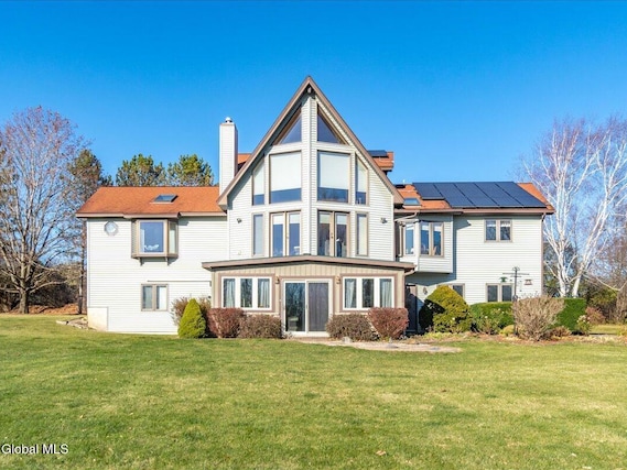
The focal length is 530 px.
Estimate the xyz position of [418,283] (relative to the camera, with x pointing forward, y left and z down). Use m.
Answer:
(24.23, -4.81, 2.23)

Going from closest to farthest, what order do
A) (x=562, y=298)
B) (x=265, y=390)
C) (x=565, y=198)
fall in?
(x=265, y=390), (x=562, y=298), (x=565, y=198)

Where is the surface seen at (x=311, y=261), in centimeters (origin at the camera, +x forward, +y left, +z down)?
(1995, 9, 100)

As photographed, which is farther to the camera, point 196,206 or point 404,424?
point 196,206

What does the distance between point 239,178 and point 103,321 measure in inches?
362

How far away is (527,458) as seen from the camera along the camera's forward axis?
5.97 m

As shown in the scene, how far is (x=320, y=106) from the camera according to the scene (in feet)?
71.3

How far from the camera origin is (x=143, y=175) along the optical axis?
4564cm

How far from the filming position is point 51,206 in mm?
36048

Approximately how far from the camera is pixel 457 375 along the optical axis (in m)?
10.9

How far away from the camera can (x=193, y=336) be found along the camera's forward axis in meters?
19.2

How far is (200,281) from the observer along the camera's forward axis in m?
24.0

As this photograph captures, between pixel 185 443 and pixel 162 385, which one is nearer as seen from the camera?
pixel 185 443

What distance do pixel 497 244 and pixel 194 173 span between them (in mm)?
29143

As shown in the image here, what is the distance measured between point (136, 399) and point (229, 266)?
464 inches

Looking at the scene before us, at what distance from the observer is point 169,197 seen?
25.3 metres

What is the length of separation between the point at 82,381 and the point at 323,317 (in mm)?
11052

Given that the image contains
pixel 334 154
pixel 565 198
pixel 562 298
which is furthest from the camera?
pixel 565 198

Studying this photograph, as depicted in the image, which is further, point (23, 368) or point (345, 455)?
point (23, 368)

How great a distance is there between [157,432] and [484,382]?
6.23 metres

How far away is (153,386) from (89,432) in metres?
2.54

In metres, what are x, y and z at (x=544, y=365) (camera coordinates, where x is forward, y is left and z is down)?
(12.18, -5.33, 3.02)

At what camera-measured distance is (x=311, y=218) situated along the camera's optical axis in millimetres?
20984
